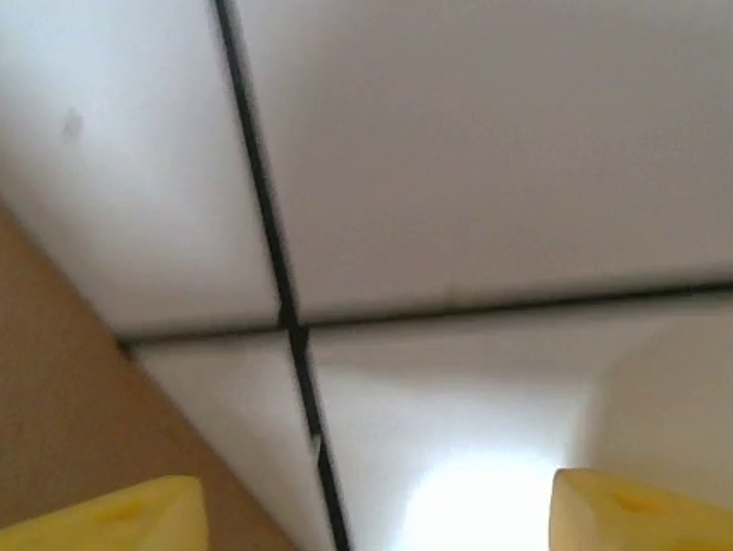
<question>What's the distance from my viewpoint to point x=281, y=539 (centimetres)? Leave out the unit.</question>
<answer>12.5</answer>
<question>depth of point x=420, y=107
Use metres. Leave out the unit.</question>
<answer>0.097</answer>
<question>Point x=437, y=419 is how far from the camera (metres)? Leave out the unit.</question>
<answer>0.108</answer>
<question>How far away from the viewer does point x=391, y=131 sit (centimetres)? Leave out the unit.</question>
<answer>10.0</answer>
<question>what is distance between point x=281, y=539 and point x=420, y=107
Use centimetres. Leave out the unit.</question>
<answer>8.1</answer>
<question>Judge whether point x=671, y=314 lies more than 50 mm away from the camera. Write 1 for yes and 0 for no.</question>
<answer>1</answer>
